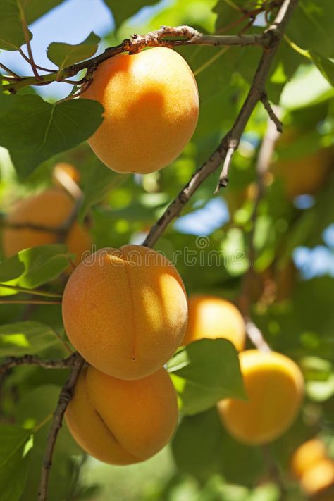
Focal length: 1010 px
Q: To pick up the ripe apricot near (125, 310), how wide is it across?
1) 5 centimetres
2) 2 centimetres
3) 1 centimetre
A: 1) 5 centimetres
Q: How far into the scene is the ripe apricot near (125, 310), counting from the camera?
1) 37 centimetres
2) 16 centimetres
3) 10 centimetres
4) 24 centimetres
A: 1) 37 centimetres
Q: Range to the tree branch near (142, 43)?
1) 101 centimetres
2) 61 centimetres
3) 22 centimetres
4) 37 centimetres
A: 4) 37 centimetres
